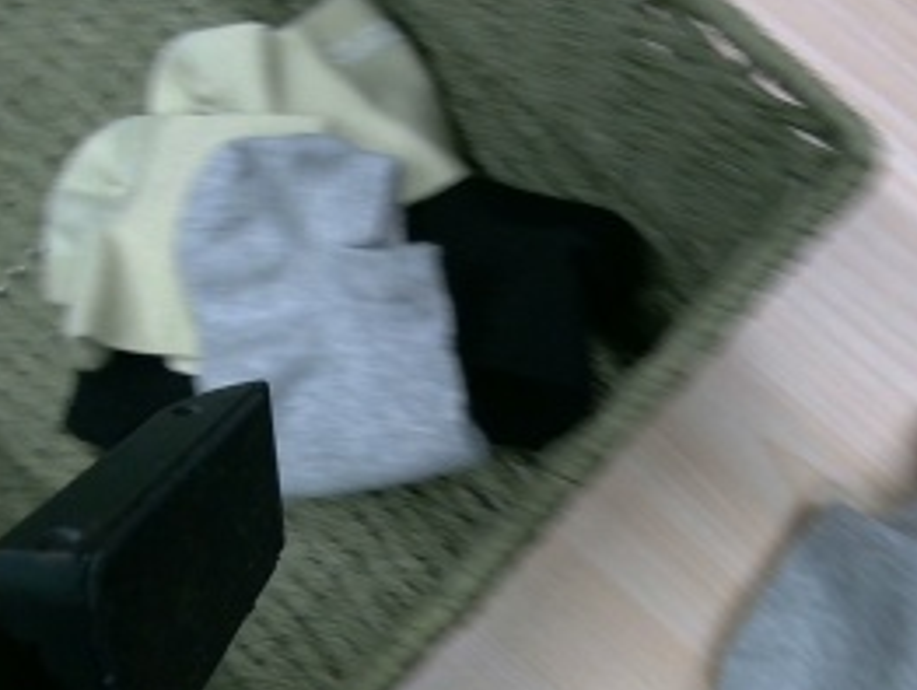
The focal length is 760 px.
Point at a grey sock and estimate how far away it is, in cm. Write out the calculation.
Pixel: (323, 309)
Endpoints: (277, 139), (359, 486)
Size in pixels = √((359 − 277)² + (486 − 139)²) = 357 px
Real size ≈ 10.2 cm
Depth = focal length × real size ÷ size in pixels = 760 × 10.2 ÷ 357 = 21.7 cm
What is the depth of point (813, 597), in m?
0.253
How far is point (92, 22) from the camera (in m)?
0.274
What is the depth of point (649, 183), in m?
0.232
